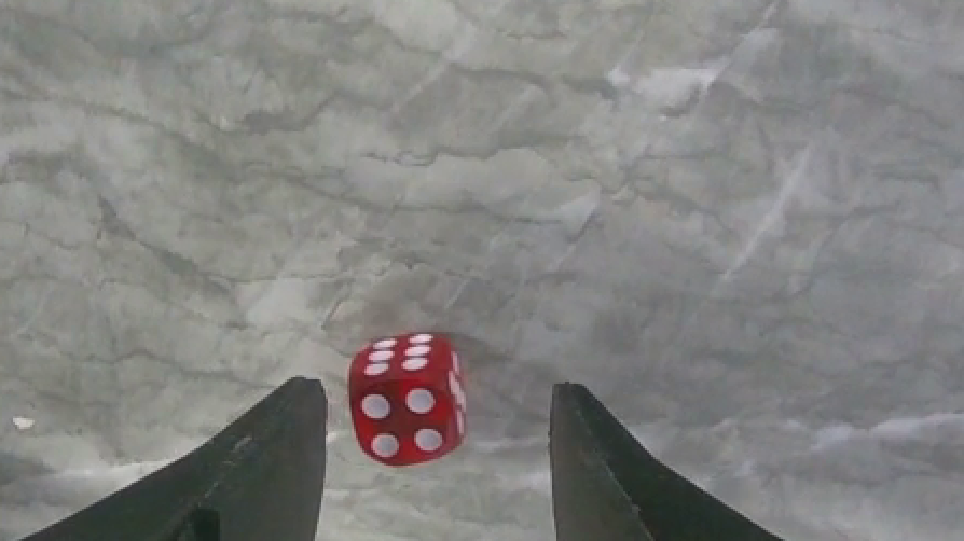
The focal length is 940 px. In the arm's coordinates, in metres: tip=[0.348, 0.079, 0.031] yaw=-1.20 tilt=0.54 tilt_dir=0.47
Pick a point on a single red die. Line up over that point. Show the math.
Single red die: pixel (410, 395)
Going straight down, the gripper lands at: (435, 388)
Gap right in the picture ≈ -0.004 m
Gap up in the picture ≈ -0.001 m
Picture right, in the arm's axes = (cos(yaw), sin(yaw)) = (cos(-1.20), sin(-1.20)) = (0.362, -0.932)
Picture up, in the arm's axes = (-sin(yaw), cos(yaw)) = (0.932, 0.362)
Move = gap right × picture right + gap up × picture up = -0.004 × (0.362, -0.932) + (-0.001) × (0.932, 0.362) = (-0.002, 0.003) m
Target = tip + move = (0.348, 0.079) + (-0.002, 0.003) = (0.346, 0.082) m
Length of the move = √((-0.002)² + 0.003²) = 0.004 m
Lined up already (within 0.02 m)? 0.004 < 0.02, so yes
